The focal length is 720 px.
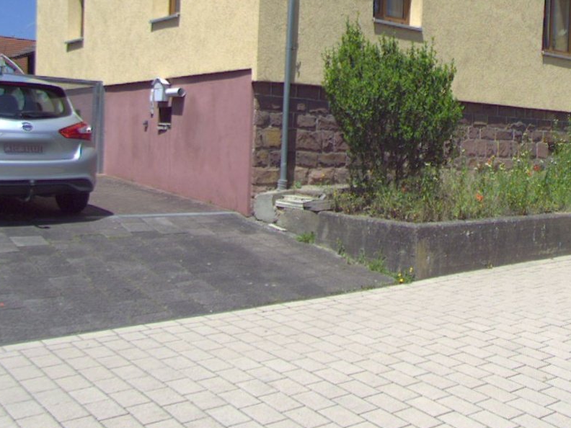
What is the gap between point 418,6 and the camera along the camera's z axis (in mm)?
10467

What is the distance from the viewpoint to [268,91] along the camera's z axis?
911cm

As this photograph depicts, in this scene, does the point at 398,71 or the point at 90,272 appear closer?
the point at 90,272

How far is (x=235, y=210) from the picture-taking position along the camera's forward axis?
9.41 m

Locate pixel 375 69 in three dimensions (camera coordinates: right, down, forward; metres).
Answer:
(1.01, -1.55, 7.87)

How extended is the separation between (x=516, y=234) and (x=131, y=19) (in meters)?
7.37

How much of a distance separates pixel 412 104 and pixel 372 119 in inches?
19.8

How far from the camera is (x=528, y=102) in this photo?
11.9m

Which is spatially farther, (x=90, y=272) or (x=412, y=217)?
(x=412, y=217)

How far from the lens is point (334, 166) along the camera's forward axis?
9843 millimetres

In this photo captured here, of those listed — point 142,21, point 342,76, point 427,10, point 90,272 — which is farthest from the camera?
point 142,21

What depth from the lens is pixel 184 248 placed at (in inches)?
297

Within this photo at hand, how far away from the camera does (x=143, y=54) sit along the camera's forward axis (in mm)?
11654

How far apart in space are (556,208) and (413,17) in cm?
368

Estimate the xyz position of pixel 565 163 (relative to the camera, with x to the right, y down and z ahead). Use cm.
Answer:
(412, -69, 1016)

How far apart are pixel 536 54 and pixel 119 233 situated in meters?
7.97

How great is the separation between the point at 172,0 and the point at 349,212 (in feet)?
17.6

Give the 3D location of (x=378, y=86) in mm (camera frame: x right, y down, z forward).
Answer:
(1003, -1326, 7574)

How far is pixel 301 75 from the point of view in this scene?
9295 millimetres

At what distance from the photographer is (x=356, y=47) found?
8.60 metres

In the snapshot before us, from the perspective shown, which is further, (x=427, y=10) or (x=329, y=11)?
(x=427, y=10)

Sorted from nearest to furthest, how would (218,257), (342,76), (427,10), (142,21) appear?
(218,257) < (342,76) < (427,10) < (142,21)

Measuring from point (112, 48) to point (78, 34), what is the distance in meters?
2.48
